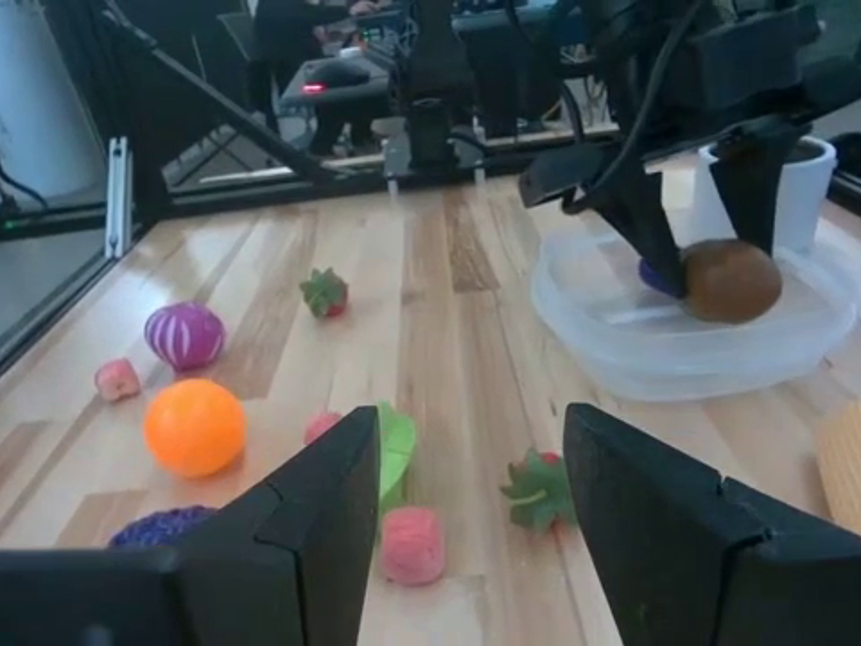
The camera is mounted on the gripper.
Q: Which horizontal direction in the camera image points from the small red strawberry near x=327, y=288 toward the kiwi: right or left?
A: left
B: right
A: B
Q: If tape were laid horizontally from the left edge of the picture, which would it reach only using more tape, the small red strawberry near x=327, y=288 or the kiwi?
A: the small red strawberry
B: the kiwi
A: B
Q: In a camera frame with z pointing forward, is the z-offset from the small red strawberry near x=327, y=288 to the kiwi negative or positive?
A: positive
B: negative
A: B
